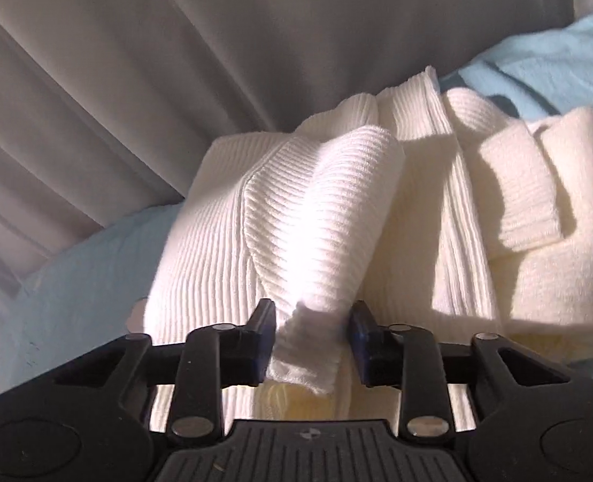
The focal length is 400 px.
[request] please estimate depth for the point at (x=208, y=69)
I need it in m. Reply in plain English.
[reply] Estimated at 0.37 meters.
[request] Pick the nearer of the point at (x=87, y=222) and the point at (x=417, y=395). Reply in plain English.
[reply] The point at (x=417, y=395).
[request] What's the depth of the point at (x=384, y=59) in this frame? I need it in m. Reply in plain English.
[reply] That's 0.35 meters.
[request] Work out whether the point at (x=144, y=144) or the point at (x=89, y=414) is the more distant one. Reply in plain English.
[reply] That's the point at (x=144, y=144).
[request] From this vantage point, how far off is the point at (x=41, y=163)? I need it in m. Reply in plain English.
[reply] 0.45 meters or so.
